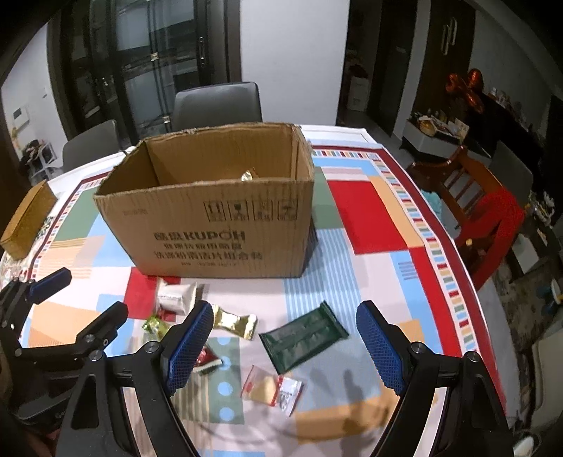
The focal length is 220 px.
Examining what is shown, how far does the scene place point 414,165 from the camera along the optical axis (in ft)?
1.929

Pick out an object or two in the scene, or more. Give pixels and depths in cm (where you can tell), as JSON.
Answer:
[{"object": "table", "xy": [369, 218], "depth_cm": 35.9}, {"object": "dark green bar", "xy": [304, 336], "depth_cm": 22.8}, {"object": "box", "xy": [218, 225], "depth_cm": 19.7}, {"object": "clear packet", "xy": [273, 387]}]

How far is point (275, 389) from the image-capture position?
191 mm

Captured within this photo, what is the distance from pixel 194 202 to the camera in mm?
174

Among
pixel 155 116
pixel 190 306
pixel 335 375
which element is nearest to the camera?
pixel 335 375

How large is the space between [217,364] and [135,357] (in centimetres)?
17.1

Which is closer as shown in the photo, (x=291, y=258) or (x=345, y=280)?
(x=291, y=258)

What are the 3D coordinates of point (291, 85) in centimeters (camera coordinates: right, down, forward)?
(3.8, -92.9, 104.8)

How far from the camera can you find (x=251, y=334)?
0.234 metres

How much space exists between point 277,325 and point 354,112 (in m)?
3.570

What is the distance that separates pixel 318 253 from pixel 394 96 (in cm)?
286.3

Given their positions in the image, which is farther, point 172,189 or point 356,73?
point 356,73

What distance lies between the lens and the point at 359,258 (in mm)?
306

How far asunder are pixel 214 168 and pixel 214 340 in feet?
0.789

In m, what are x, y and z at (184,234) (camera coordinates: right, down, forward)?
(-0.102, -0.008, 0.204)

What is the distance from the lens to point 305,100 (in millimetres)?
1128

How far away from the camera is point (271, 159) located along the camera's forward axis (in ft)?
0.981

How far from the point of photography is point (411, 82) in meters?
1.605
